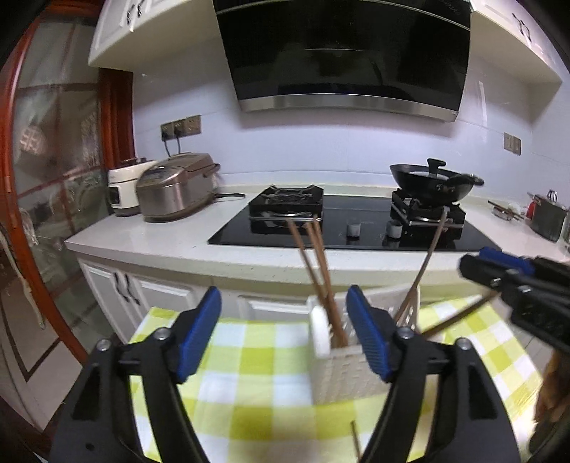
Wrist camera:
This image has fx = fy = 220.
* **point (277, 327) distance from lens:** 15.2 in
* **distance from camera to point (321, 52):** 21.4 in
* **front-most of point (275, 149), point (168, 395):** Point (168, 395)
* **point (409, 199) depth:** 23.1 in
